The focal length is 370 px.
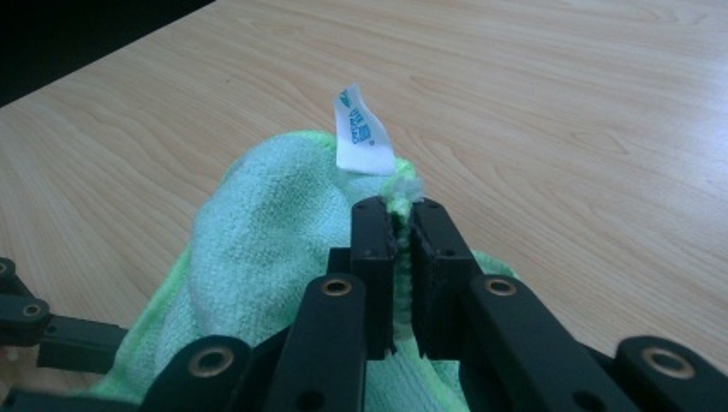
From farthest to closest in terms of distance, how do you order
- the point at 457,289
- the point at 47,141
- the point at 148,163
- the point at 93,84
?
the point at 93,84
the point at 47,141
the point at 148,163
the point at 457,289

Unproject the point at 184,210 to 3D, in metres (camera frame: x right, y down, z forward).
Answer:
(-0.112, 0.003, 0.233)

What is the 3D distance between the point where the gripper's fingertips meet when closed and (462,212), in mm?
100

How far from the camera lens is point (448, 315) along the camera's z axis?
78 mm

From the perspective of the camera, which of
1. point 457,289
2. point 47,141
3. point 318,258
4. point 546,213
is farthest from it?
point 47,141

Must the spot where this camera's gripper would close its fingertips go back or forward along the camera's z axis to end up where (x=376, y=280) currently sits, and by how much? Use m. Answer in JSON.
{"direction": "back", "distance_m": 0.035}

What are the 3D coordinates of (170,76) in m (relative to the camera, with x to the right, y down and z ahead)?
(-0.183, -0.123, 0.352)

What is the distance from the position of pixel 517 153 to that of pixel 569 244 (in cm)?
6.7

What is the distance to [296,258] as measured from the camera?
12.1 cm

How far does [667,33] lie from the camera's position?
0.931ft

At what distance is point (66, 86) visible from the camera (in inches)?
14.55

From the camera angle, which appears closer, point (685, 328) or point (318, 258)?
point (318, 258)

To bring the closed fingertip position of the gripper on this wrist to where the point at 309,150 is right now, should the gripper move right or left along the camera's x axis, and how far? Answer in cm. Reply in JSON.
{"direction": "left", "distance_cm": 2.9}

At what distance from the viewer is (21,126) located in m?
0.332

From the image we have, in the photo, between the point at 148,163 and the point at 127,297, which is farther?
the point at 148,163

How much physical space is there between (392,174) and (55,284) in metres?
0.207

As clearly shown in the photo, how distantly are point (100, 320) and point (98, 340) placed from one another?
65mm

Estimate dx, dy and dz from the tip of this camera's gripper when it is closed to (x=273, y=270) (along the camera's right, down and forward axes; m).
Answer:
(-0.036, 0.013, 0.001)

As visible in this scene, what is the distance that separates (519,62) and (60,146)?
14.60 inches

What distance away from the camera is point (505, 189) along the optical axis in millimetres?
208

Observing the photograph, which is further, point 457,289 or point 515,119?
point 515,119

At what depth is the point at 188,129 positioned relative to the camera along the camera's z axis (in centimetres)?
29.0

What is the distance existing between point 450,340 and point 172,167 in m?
0.245

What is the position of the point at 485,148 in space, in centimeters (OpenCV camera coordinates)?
(7.5, -3.5, 23.0)

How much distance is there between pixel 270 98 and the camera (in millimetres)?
301

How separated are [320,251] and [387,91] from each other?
0.192 meters

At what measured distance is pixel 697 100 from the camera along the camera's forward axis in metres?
0.233
